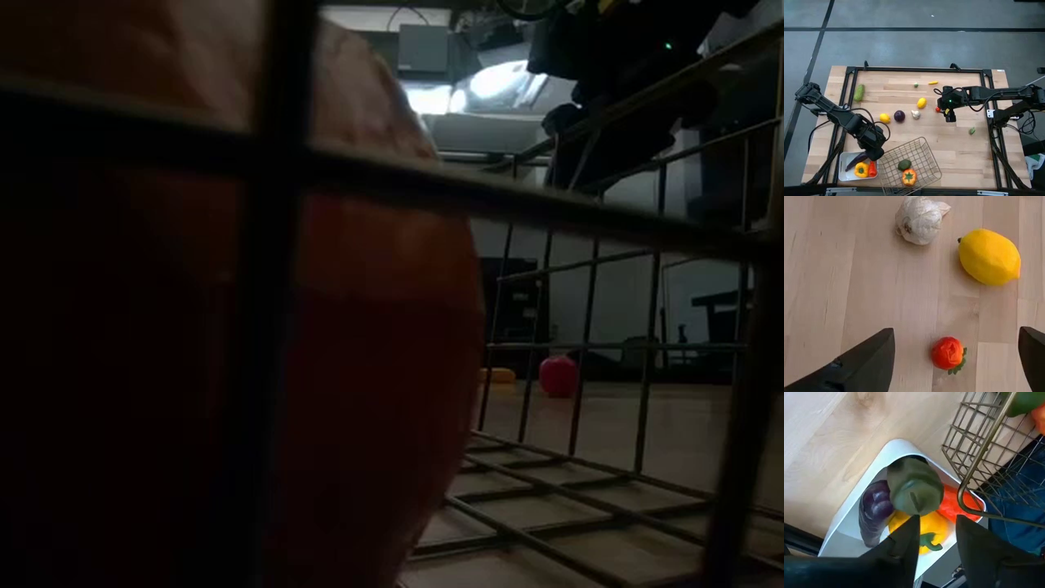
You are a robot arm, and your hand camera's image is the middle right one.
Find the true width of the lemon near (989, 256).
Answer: roughly 61 mm
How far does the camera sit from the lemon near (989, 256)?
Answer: Depth: 236 mm.
